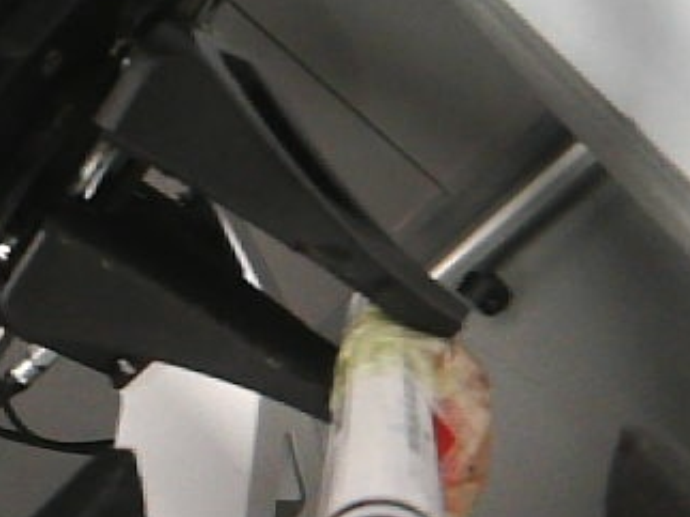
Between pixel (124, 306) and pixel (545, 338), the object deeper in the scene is pixel (545, 338).
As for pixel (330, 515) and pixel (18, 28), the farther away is pixel (18, 28).
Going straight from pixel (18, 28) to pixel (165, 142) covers 30 millimetres.
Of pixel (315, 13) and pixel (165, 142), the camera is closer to pixel (165, 142).
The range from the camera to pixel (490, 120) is 1298 millimetres.
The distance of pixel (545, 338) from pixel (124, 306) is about 1128 millimetres.
